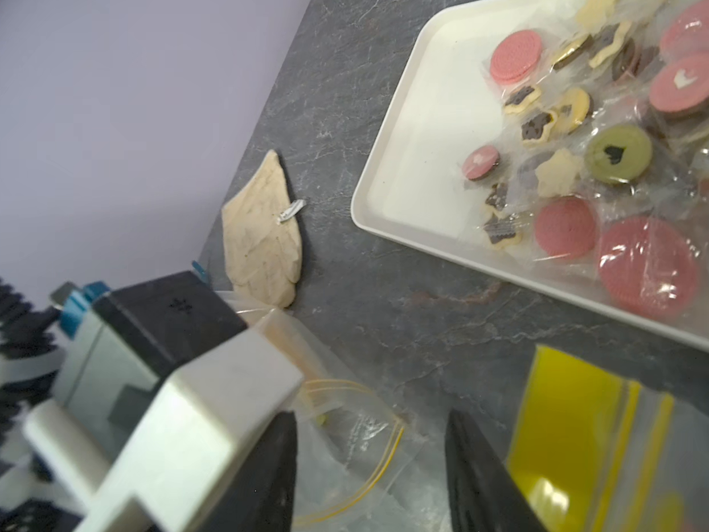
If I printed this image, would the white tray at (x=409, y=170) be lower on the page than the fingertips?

No.

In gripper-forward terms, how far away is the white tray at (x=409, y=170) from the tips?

28.5 centimetres.

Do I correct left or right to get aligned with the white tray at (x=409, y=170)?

Right.

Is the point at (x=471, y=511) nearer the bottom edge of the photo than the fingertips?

Yes.

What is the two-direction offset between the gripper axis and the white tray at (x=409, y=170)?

3.8 centimetres to the right, 3.7 centimetres down.

